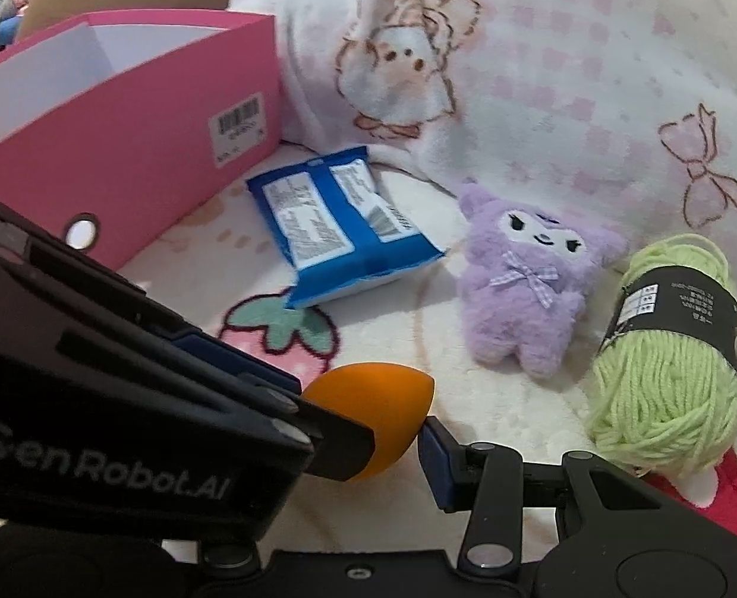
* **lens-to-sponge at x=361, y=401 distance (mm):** 138
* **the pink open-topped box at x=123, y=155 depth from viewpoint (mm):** 207
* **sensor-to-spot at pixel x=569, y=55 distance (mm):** 231
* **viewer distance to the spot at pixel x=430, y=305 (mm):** 231
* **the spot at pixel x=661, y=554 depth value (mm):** 46
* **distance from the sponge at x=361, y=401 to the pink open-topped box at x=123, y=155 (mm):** 185
